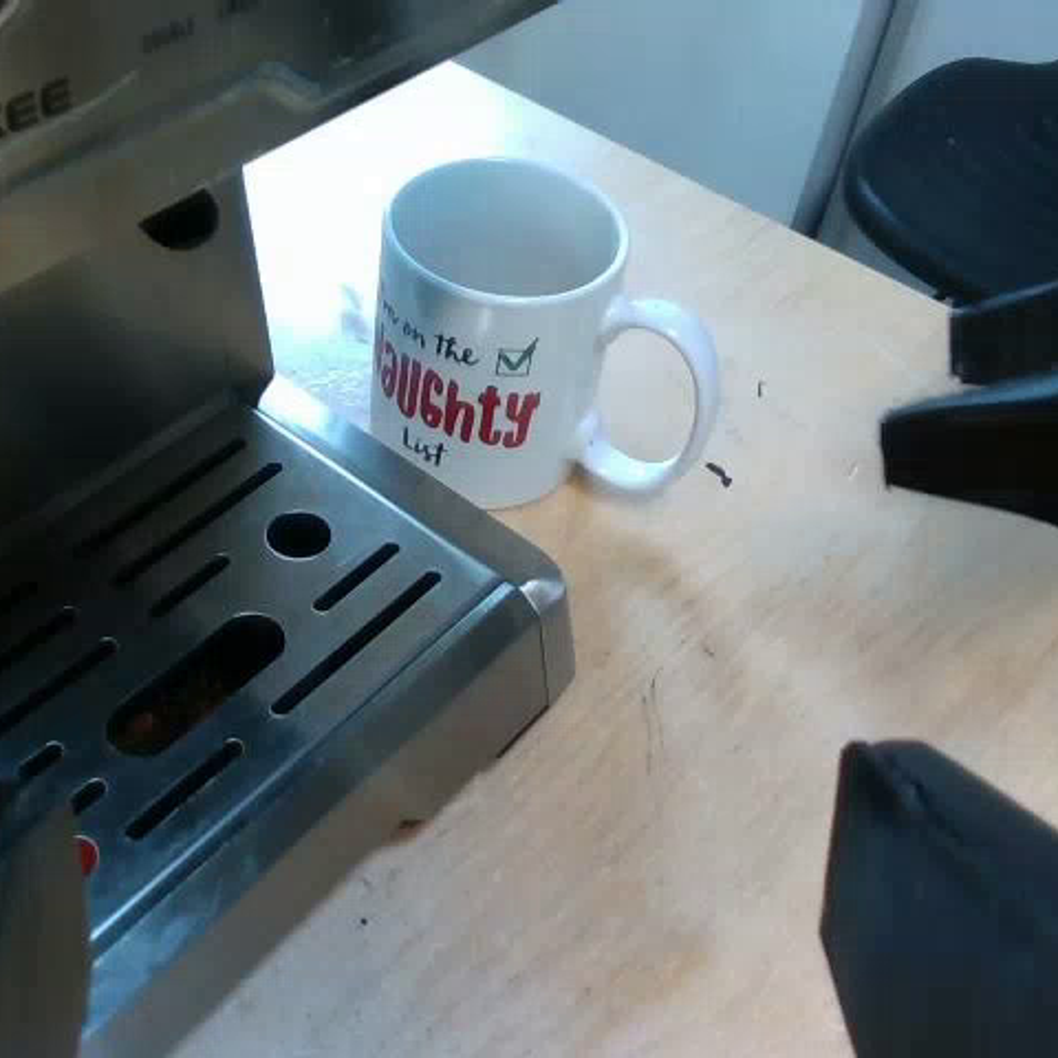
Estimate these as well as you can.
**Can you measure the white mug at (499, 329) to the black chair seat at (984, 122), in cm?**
Roughly 80.6cm.

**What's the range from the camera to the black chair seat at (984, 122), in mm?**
Roughly 1047mm.

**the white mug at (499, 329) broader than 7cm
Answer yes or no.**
Yes

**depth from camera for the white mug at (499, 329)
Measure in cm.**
Somewhere near 41.1cm.

